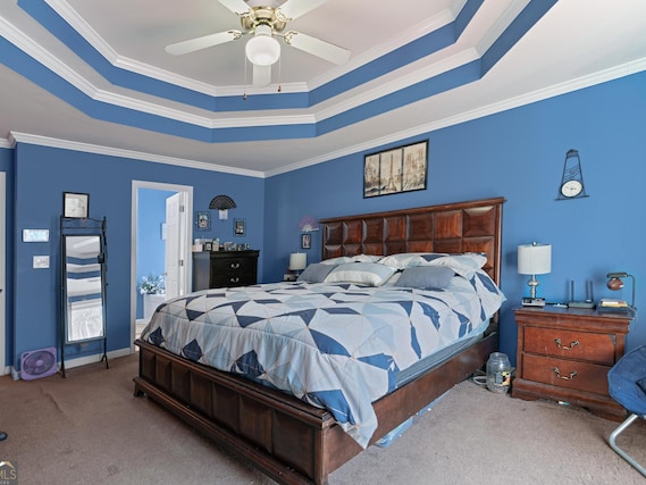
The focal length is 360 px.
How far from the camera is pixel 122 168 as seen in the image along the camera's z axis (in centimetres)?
444

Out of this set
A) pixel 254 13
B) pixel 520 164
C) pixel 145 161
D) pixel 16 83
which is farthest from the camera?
pixel 145 161

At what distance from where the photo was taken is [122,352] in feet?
14.4

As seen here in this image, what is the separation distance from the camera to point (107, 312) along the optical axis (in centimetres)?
428

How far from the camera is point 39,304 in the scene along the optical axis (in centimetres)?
383

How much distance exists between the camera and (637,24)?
7.44ft

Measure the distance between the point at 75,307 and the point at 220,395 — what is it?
284cm

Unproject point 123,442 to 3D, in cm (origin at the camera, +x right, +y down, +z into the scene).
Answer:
(-128, 128, 225)

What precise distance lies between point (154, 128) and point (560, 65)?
3.73 m

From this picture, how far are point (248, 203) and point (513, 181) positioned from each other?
12.5 feet

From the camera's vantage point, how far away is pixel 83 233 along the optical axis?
413 cm

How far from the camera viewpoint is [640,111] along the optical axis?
277 cm

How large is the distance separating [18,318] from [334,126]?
3.99 metres

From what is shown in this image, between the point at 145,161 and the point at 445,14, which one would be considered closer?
the point at 445,14

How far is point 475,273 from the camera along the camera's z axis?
3180mm

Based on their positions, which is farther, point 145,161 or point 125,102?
point 145,161

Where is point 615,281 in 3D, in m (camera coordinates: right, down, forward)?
(2.13, 0.28, 2.71)

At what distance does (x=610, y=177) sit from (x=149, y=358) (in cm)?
392

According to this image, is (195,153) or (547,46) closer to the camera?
(547,46)

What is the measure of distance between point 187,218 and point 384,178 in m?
2.78

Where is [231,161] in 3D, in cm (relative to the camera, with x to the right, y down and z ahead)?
(-134, -117, 517)

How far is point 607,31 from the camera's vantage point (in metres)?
2.32

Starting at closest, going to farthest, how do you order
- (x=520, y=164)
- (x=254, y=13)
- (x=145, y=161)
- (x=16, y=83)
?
1. (x=254, y=13)
2. (x=16, y=83)
3. (x=520, y=164)
4. (x=145, y=161)
